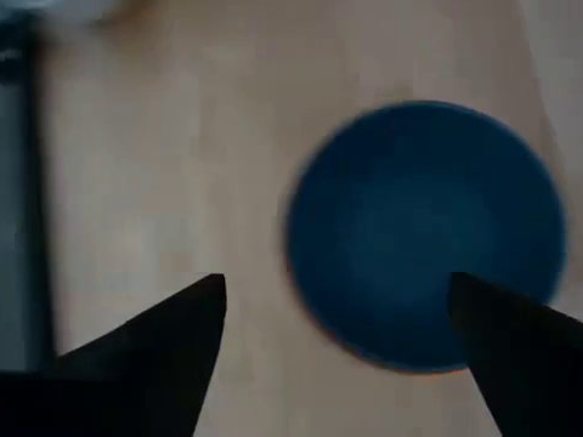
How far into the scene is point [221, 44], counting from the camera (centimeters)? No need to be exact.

37 cm

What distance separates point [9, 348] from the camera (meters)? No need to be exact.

0.39 m

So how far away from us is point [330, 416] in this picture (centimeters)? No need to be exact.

30 cm

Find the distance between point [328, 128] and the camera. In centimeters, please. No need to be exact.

33 cm

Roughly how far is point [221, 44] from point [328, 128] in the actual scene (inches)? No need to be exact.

5 in

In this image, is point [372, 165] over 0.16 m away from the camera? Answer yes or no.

yes

